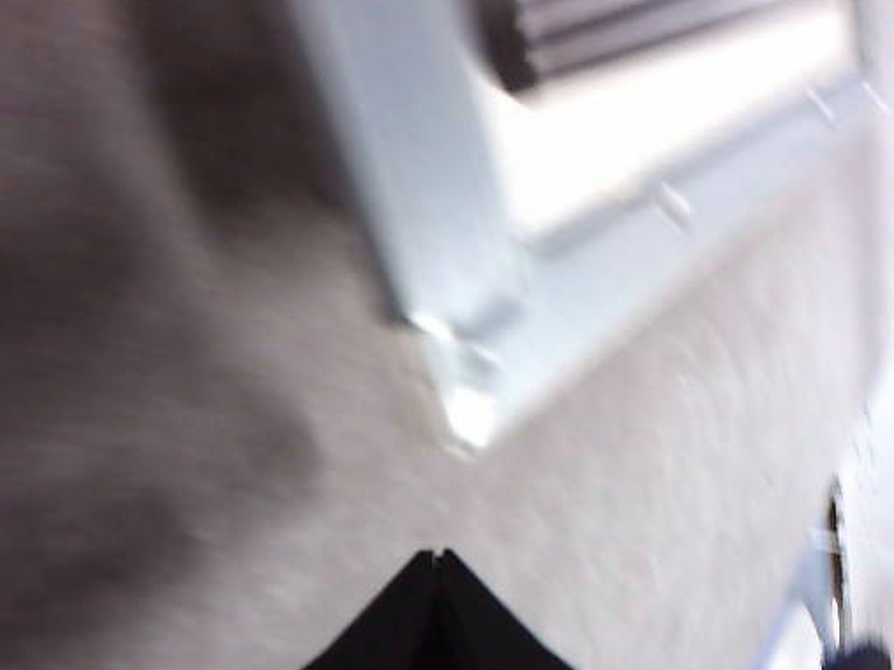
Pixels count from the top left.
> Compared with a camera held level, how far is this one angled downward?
38 degrees.
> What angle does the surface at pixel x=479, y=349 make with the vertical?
88 degrees.
